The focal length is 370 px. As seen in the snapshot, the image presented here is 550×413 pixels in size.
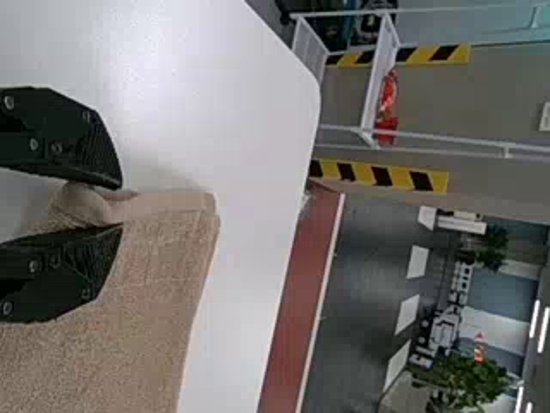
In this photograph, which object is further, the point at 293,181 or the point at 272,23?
the point at 272,23

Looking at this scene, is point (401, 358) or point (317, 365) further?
point (401, 358)

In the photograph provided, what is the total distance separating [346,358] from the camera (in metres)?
3.932

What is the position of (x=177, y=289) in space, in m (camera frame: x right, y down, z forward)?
(-0.073, 0.063, 0.275)

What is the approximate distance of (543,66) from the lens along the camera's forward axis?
166.2cm

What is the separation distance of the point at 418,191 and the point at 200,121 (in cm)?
181.4

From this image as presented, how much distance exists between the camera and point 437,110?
183.8 cm

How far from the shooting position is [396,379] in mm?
7043

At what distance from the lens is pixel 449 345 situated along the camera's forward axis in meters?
8.378

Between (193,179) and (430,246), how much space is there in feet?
27.701

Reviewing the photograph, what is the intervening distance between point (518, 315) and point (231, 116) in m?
15.398

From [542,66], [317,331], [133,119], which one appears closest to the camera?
[133,119]

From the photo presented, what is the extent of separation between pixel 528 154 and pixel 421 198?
2.029 feet

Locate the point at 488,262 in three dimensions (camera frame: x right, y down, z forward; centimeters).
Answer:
(729.0, 191.0, 1323.8)

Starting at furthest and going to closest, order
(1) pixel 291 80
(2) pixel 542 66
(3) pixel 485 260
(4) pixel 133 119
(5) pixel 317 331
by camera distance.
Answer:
(3) pixel 485 260, (5) pixel 317 331, (2) pixel 542 66, (1) pixel 291 80, (4) pixel 133 119

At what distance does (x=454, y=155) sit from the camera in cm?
175.9

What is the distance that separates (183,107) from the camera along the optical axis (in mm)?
273

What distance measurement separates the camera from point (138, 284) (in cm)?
24.8

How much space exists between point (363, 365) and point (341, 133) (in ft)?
11.760

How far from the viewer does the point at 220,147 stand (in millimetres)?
316

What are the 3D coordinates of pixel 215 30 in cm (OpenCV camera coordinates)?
(-4.7, -13.8, 28.7)

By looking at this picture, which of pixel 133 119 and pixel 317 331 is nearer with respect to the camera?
pixel 133 119

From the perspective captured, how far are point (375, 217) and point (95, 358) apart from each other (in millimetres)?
3935
